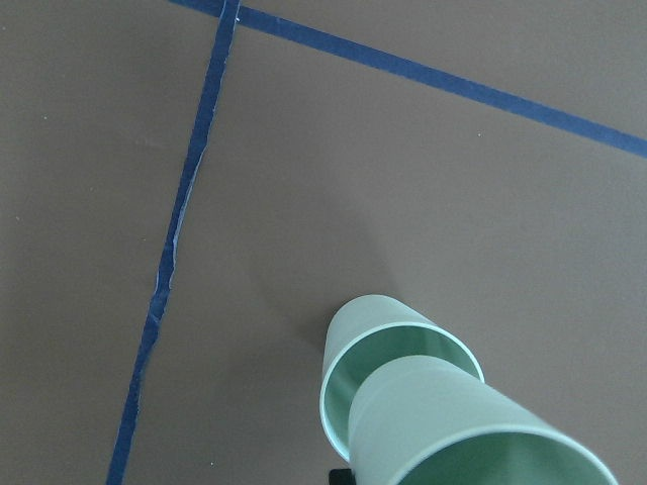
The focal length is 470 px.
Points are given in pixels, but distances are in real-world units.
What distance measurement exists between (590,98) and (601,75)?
1.4cm

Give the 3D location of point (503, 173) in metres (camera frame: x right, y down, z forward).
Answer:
(0.108, -0.043, 0.281)

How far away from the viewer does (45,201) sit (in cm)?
26.5

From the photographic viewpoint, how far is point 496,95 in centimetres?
27.3

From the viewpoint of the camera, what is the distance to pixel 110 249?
0.891 ft

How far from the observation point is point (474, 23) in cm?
26.5

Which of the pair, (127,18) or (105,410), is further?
(105,410)

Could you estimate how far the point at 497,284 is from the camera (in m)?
0.293

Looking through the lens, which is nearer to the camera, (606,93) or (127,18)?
(127,18)

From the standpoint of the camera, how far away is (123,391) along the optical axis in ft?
0.937

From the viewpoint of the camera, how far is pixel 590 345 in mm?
305

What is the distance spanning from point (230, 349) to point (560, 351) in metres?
0.211

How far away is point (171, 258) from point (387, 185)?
13.4 cm

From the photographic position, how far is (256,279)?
281 millimetres

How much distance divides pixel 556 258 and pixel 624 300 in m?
0.056

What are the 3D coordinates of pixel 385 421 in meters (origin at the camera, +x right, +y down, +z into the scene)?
(0.021, 0.059, 0.156)

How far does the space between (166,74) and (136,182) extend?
6.2 centimetres

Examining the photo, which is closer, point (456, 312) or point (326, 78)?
point (326, 78)

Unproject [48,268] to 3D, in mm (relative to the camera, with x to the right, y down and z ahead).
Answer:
(-159, 14, 271)

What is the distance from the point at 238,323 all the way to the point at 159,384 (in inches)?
2.42

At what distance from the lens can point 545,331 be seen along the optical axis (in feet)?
0.986
